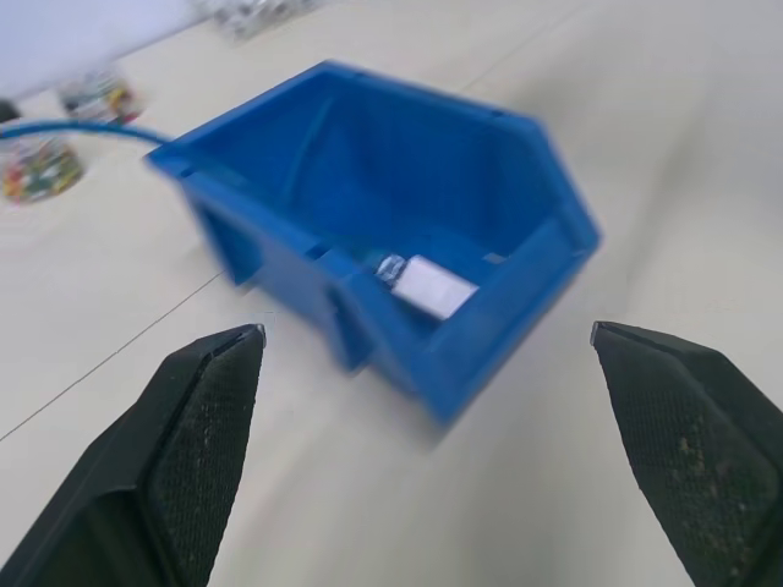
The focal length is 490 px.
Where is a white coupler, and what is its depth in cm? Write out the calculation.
Location: (436, 286)
Endpoints: (412, 304), (435, 264)
Apparent size = √((435 - 412)² + (304 - 264)²) = 46 px
Actual size ≈ 2.3 cm
Depth = focal length · actual size / apparent size = 490 · 2.3 / 46 = 24.5 cm
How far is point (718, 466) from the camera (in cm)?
6.4
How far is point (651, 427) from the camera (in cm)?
8.0
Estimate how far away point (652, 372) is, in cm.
8.0
